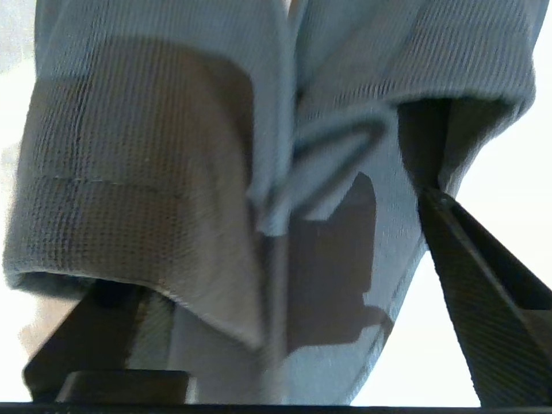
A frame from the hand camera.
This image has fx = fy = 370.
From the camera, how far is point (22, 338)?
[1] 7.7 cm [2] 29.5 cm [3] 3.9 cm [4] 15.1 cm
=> 4
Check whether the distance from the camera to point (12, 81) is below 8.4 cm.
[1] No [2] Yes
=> 1
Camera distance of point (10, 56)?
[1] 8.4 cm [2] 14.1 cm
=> 2
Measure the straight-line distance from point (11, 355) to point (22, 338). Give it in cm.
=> 0.9 cm.
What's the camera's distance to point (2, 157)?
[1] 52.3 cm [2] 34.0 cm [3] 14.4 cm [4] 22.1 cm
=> 3
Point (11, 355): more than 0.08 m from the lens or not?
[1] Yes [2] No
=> 1
